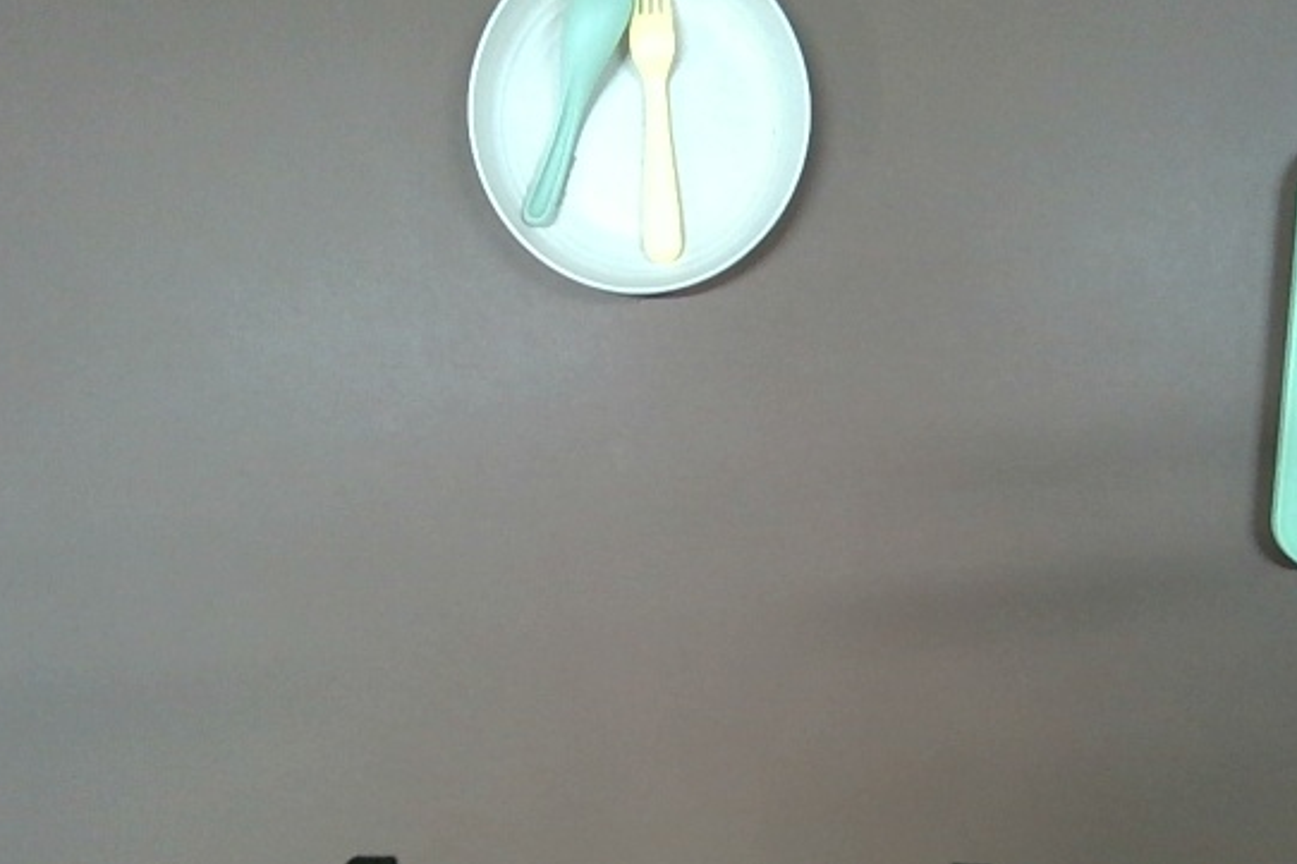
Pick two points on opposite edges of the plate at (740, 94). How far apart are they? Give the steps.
Physical size ≈ 19.9 cm
Edge pixels: (470, 137), (807, 137)
Apparent size = 807 - 470 = 337 px
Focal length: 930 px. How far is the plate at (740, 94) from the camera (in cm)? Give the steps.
Depth = focal length × physical size / apparent size = 930 × 19.9 / 337 = 54.9 cm
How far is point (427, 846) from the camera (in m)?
0.65
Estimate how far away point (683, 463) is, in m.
0.60
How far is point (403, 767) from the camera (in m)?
0.64
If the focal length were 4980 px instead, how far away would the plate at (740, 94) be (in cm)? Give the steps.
Depth = focal length × physical size / apparent size = 4980 × 19.9 / 337 = 294.1 cm
